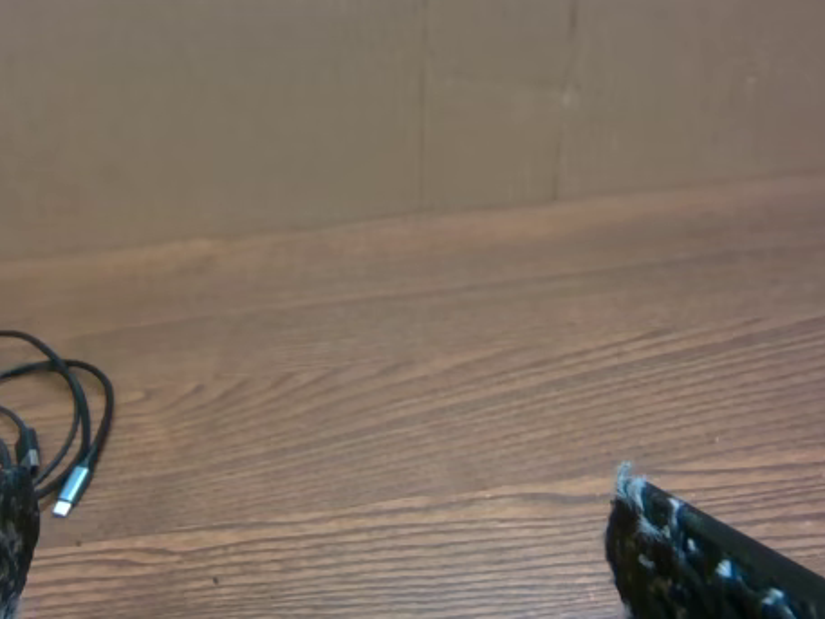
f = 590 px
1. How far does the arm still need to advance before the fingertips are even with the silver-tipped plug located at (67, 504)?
0.161 metres
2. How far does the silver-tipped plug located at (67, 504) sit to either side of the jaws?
Left by 0.141 metres
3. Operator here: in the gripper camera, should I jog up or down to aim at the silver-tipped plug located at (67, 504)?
Down
